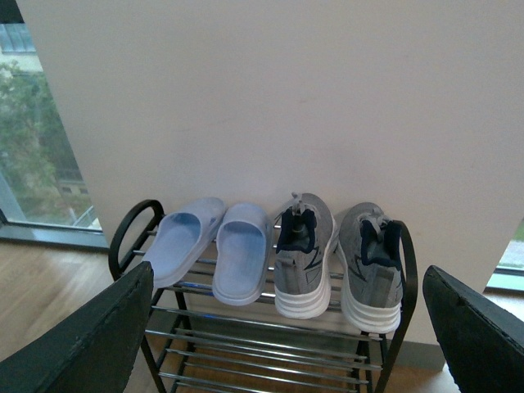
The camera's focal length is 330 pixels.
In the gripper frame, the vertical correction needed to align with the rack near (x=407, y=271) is 244 mm down.
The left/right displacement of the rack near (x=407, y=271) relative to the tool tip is 194 mm to the right.
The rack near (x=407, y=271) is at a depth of 454 mm.
